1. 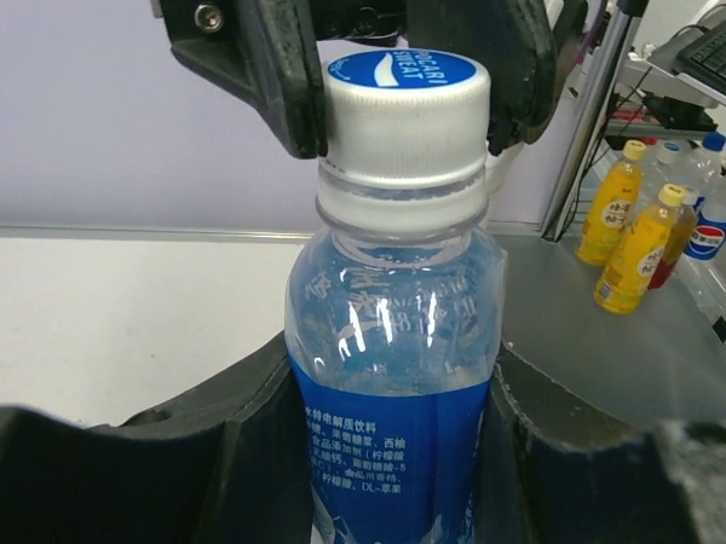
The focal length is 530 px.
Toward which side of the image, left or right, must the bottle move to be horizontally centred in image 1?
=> left
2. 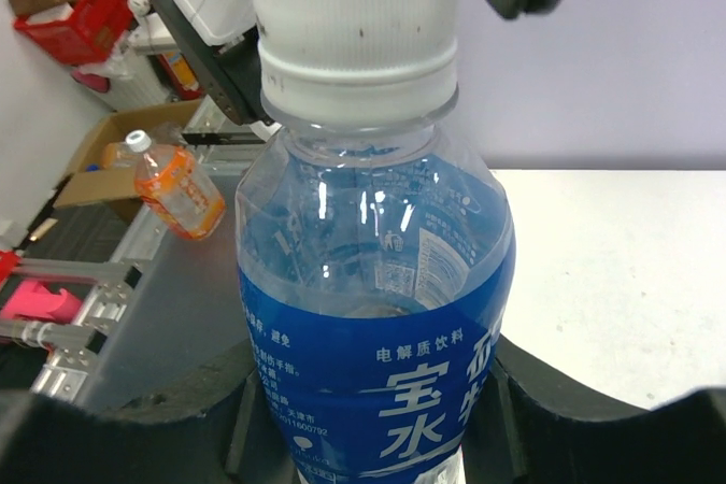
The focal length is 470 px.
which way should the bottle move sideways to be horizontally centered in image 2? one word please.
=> right
